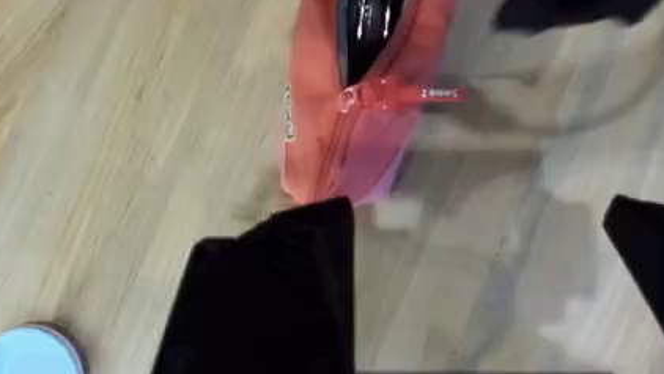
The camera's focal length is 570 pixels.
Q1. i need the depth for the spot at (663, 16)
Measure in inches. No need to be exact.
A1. approx. 15 inches

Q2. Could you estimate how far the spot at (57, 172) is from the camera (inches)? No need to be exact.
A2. approx. 17 inches

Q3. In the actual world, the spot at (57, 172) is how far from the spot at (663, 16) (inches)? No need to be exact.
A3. approx. 18 inches

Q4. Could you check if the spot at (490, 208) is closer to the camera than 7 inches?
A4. no

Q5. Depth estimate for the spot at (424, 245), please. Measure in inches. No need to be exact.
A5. approx. 16 inches

